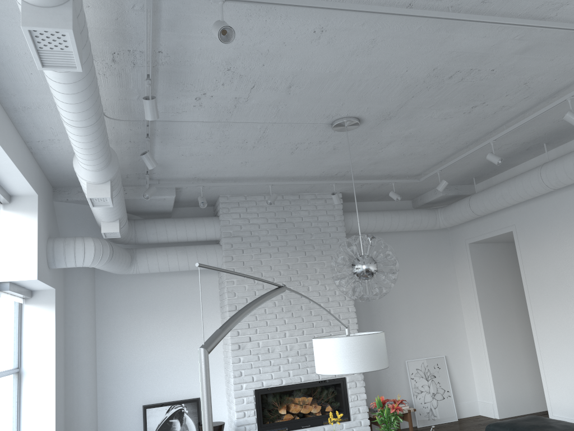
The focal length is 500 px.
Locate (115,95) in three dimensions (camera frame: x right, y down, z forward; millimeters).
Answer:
(-1190, -832, 3455)

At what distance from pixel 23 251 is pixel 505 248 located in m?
6.42

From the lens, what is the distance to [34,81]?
317 centimetres

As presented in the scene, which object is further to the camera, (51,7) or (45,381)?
(45,381)

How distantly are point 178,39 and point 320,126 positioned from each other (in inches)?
70.5

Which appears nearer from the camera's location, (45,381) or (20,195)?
(20,195)

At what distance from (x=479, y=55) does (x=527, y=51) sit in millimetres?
338

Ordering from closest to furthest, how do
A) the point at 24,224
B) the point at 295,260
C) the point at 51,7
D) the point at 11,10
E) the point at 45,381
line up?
1. the point at 51,7
2. the point at 11,10
3. the point at 24,224
4. the point at 45,381
5. the point at 295,260

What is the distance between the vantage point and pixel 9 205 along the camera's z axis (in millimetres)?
4461

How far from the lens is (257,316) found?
6.06 m

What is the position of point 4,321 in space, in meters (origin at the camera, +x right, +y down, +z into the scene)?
(-14.16, 5.33, 24.94)

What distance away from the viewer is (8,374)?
458 centimetres

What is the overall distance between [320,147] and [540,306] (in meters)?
3.45

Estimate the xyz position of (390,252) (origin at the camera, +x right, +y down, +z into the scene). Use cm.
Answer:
(82, 30, 394)

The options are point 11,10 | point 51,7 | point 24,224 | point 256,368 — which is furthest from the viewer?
point 256,368

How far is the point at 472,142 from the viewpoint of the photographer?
5.24 meters

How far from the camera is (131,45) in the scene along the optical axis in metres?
2.88

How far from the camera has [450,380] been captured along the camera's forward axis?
23.6 ft

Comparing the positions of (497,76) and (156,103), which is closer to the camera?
(156,103)

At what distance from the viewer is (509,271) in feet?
24.3

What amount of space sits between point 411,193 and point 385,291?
349 centimetres

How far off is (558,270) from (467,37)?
146 inches

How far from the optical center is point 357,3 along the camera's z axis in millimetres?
2705
